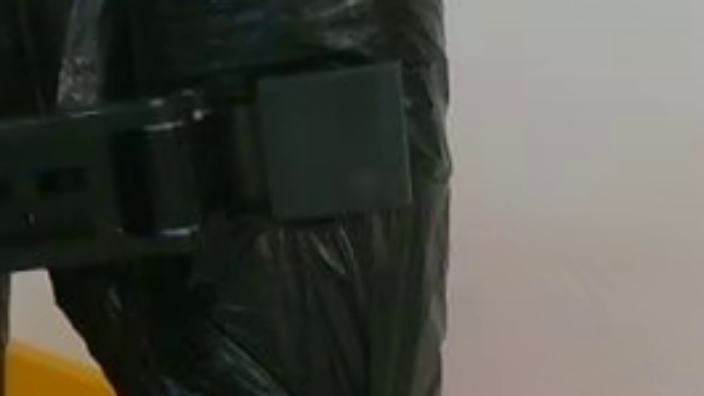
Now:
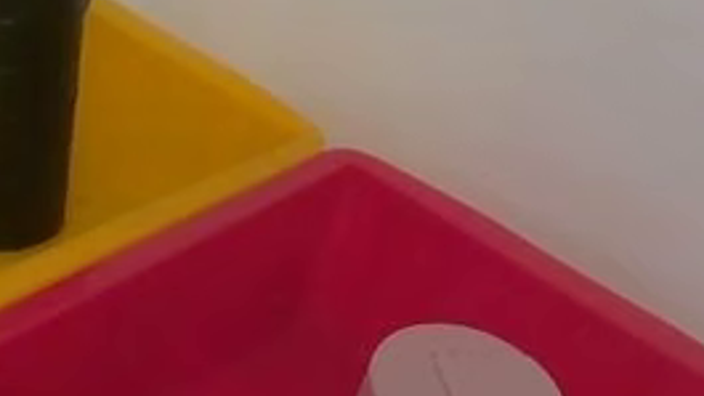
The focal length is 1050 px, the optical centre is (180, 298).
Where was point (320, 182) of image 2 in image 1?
out of view
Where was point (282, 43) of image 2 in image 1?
hidden
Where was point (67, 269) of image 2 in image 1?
out of view
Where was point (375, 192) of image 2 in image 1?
out of view
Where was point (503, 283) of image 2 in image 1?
out of view
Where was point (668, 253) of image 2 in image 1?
out of view
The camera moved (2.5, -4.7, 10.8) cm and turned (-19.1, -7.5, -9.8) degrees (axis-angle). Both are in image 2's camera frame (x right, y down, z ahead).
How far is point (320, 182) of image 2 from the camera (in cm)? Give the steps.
Same point in image 1: out of view, so can't triangulate
Depth by eye ≈ 34.0 cm
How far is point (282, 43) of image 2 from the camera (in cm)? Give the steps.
Same point in image 1: hidden, so can't triangulate
Depth by eye ≈ 42.6 cm
